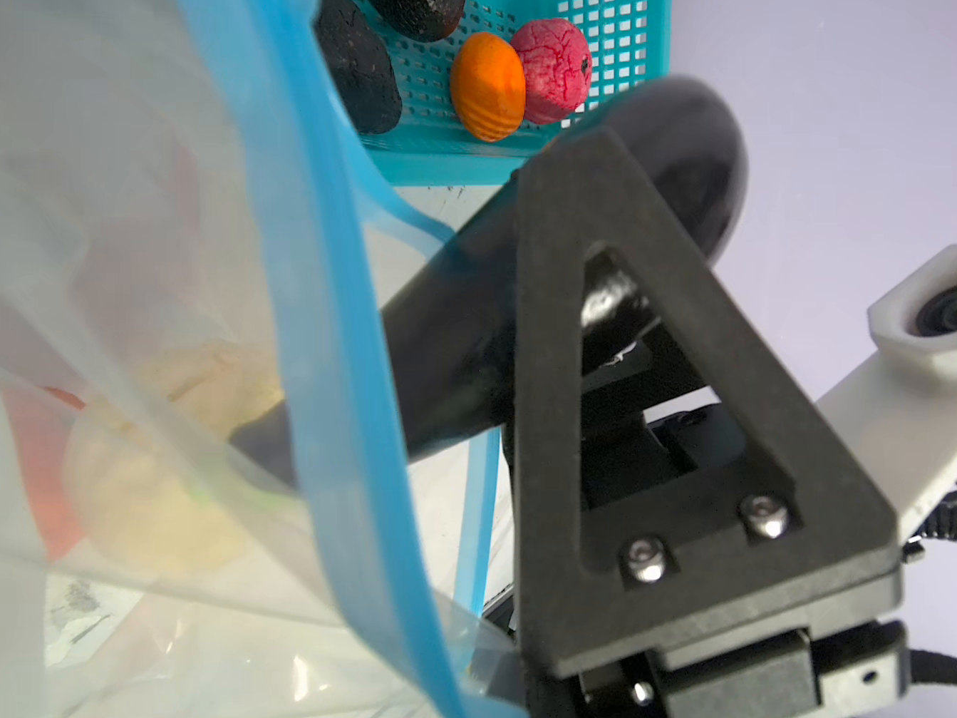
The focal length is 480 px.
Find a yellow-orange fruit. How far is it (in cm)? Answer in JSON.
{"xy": [486, 72], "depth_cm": 33.7}
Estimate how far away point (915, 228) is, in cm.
52.6
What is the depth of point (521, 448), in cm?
8.3
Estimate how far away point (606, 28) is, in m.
0.421
